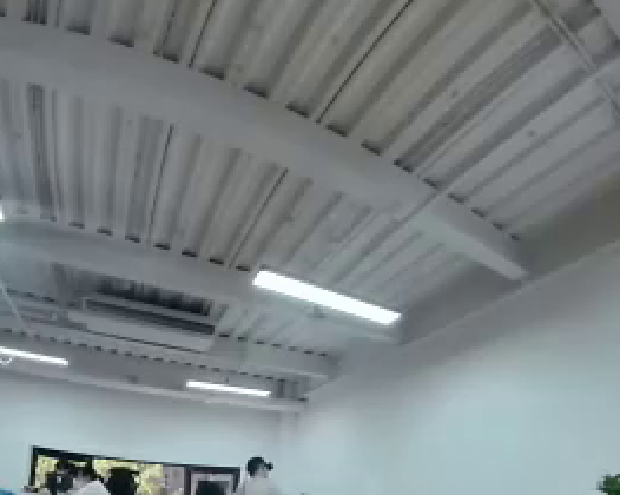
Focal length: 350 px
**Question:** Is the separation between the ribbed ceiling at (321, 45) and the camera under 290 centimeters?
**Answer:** Yes

